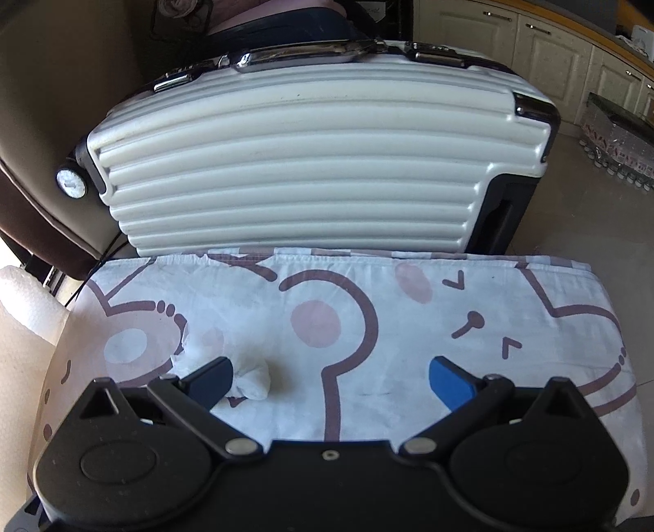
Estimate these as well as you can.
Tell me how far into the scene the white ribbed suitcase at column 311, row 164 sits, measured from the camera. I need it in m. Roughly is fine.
0.25 metres
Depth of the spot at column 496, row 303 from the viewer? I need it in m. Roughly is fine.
0.27 metres
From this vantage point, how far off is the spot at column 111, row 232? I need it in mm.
358 millimetres
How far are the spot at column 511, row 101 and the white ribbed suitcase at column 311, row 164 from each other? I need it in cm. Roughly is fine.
18 centimetres
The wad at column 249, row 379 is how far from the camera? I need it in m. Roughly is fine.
0.22 metres
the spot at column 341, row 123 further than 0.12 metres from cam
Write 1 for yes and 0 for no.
1
